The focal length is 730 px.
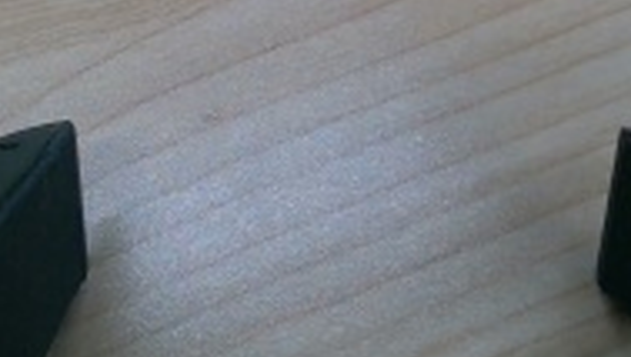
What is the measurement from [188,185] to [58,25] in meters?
0.038

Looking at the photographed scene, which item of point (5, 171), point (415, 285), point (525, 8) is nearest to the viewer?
point (5, 171)

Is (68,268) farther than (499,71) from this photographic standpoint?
No

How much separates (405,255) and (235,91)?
0.038 meters

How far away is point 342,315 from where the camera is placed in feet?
0.340

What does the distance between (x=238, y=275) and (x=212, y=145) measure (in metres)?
0.021

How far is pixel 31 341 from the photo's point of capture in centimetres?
7.7

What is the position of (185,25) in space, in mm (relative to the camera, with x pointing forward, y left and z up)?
(122, 23, 26)

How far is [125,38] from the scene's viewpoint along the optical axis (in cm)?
12.1

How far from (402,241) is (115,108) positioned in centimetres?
5.0

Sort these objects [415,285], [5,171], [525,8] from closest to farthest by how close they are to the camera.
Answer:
[5,171] → [415,285] → [525,8]

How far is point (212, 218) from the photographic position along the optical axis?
10.8cm

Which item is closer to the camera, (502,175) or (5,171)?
(5,171)

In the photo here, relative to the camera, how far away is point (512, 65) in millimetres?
123

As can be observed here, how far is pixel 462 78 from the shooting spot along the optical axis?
121 mm

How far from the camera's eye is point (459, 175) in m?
0.113

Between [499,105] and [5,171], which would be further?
[499,105]

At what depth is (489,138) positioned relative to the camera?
117mm

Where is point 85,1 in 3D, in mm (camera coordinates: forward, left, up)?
(124, 41, 31)

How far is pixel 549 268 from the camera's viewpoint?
108 millimetres

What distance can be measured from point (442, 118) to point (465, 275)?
0.026 meters

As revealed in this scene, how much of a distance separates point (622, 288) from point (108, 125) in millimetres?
79

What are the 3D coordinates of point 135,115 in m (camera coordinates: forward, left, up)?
(0.115, 0.029, 0.010)
